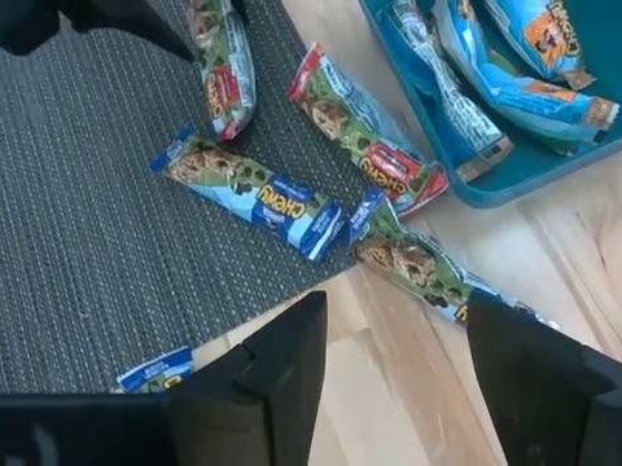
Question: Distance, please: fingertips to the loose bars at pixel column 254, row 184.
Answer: ~18.3 centimeters

